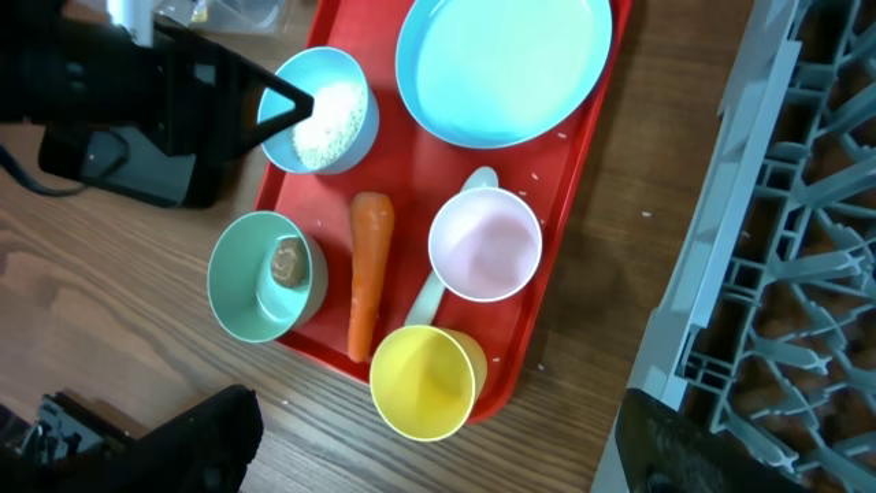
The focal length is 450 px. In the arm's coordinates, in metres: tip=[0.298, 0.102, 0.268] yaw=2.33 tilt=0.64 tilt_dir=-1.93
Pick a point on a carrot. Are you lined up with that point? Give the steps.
Carrot: pixel (372, 217)
Spot straight below the gripper: (541, 334)
Error right in the image ≈ -0.133 m
Error up in the image ≈ 0.096 m
Image right, in the arm's axes = (cos(yaw), sin(yaw)) = (cos(2.33), sin(2.33)) = (-0.688, 0.725)
Image up, in the arm's axes = (-sin(yaw), cos(yaw)) = (-0.725, -0.688)
Move = error right · image right + error up · image up = -0.133 · (-0.688, 0.725) + 0.096 · (-0.725, -0.688) = (0.022, -0.162) m
Target = tip + move = (0.298, 0.102) + (0.022, -0.162) = (0.320, -0.060) m
Distance to move = √(0.022² + (-0.162)²) = 0.163 m
Lined up (within 0.02 m)? 0.163 ≥ 0.02, so no
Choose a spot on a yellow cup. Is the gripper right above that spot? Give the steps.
Yellow cup: pixel (430, 360)
Spot straight below the gripper: (541, 334)
Error right in the image ≈ -0.088 m
Error up in the image ≈ -0.023 m
Image right, in the arm's axes = (cos(yaw), sin(yaw)) = (cos(2.33), sin(2.33)) = (-0.688, 0.725)
Image up, in the arm's axes = (-sin(yaw), cos(yaw)) = (-0.725, -0.688)
Move = error right · image right + error up · image up = -0.088 · (-0.688, 0.725) + (-0.023) · (-0.725, -0.688) = (0.077, -0.048) m
Target = tip + move = (0.298, 0.102) + (0.077, -0.048) = (0.375, 0.054) m
Distance to move = √(0.077² + (-0.048)²) = 0.091 m
Lined up (within 0.02 m)? 0.091 ≥ 0.02, so no
